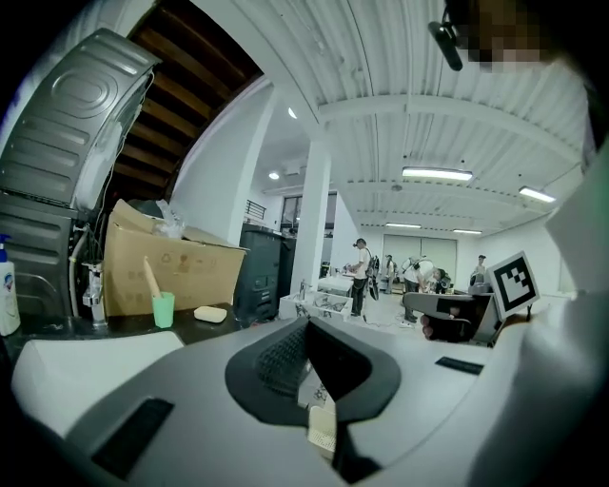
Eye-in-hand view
(1) Could you estimate how far pixel 197,305 is from the camera in m? Answer in a sentence.
Solution: The depth is 0.46 meters.
(2) What's the camera's distance to pixel 190,185 in m? Tell me briefly.
Solution: Maybe 1.25 meters.
(3) For this image, determine the depth of pixel 371,227. Answer in m. Answer in a sentence.
Solution: It's 4.97 meters away.
(4) Let me know the depth of pixel 439,234. Answer in m. Tell me briefly.
Solution: Roughly 3.98 meters.
(5) Would you say pixel 179,299 sits under 0.2 meters away from the camera? True or false?
Solution: False.
(6) How far off is pixel 179,299 from pixel 190,185 in m? Tell me briefly.
Solution: About 1.45 meters, straight-line.
(7) What is the depth separation between pixel 211,298 and pixel 356,187, the farther of the two in m? Tell me briefly.
Solution: 2.48 meters farther.
